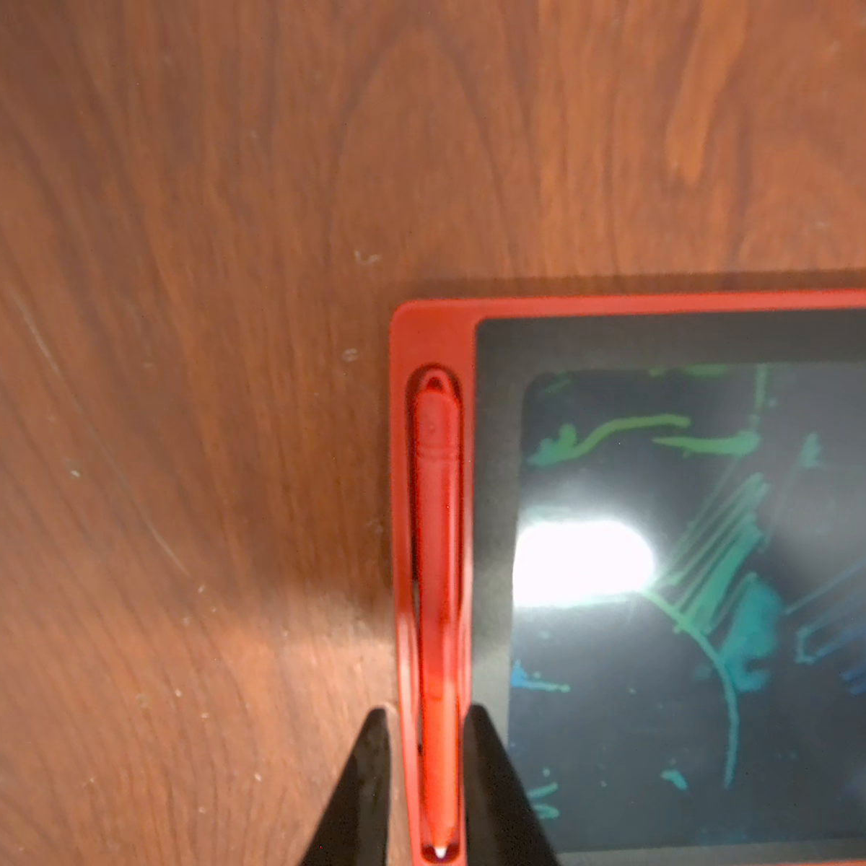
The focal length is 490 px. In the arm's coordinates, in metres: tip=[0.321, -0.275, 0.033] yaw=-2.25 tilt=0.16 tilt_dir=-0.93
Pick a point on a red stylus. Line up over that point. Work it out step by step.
Red stylus: pixel (438, 600)
Going straight down, the gripper lands at: (430, 692)
Gap right in the picture ≈ 0.002 m
Gap up in the picture ≈ 0.020 m
Picture right, in the arm's axes = (cos(yaw), sin(yaw)) = (cos(-2.25), sin(-2.25)) = (-0.628, -0.778)
Picture up, in the arm's axes = (-sin(yaw), cos(yaw)) = (0.778, -0.628)
Move = gap right * picture right + gap up * picture up = 0.002 * (-0.628, -0.778) + 0.020 * (0.778, -0.628) = (0.014, -0.014) m
Goal = tip + move = (0.321, -0.275) + (0.014, -0.014) = (0.335, -0.289) m
Length of the move = sqrt(0.014^2 + (-0.014)^2) = 0.01980 m
Already lined up (within 0.02 m)? 0.01980 < 0.02, so yes
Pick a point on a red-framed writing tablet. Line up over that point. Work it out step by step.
Red-framed writing tablet: pixel (493, 524)
Going straight down, the gripper lands at: (430, 692)
Gap right in the picture ≈ 0.013 m
Gap up in the picture ≈ 0.033 m
Picture right, in the arm's axes = (cos(yaw), sin(yaw)) = (cos(-2.25), sin(-2.25)) = (-0.628, -0.778)
Picture up, in the arm's axes = (-sin(yaw), cos(yaw)) = (0.778, -0.628)
Move = gap right * picture right + gap up * picture up = 0.013 * (-0.628, -0.778) + 0.033 * (0.778, -0.628) = (0.018, -0.031) m
Goal = tip + move = (0.321, -0.275) + (0.018, -0.031) = (0.339, -0.306) m
Length of the move = sqrt(0.018^2 + (-0.031)^2) = 0.036 m
Already lined up (within 0.02 m)? 0.036 >= 0.02, so no
